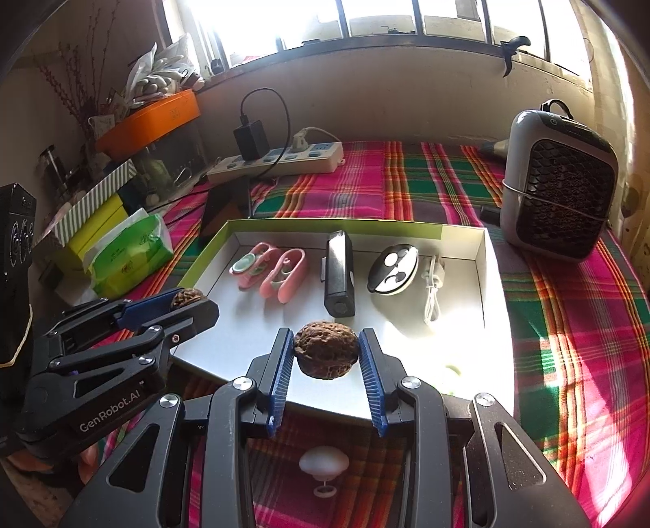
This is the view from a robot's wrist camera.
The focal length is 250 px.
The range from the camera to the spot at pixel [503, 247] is 19.7cm.
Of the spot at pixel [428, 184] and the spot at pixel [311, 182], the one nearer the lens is the spot at pixel [428, 184].
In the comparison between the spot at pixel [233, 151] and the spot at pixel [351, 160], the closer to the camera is the spot at pixel [351, 160].
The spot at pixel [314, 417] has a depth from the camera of 13.1cm.
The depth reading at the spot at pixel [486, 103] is 32.9cm.
